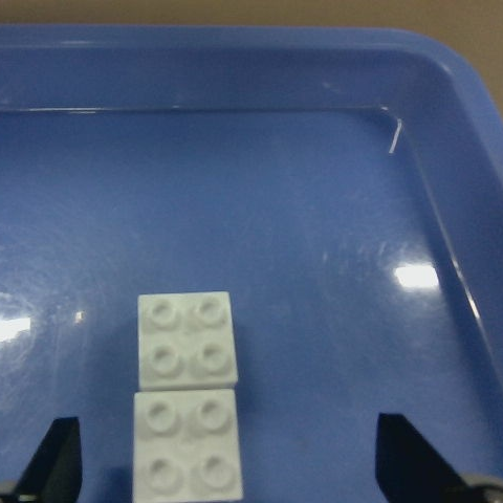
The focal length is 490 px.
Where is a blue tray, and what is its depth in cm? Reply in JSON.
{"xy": [53, 173], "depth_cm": 21.7}
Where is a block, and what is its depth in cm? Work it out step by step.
Pixel: (186, 430)
Edges: (135, 448), (238, 444)
Size in pixels = √((238 - 135)² + (448 - 444)²) = 103 px
Actual size ≈ 3.2 cm
Distance = focal length · actual size / size in pixels = 490 · 3.2 / 103 = 15.2 cm
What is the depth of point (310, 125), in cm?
24.2
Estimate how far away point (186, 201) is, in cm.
21.5
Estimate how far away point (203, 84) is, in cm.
23.3
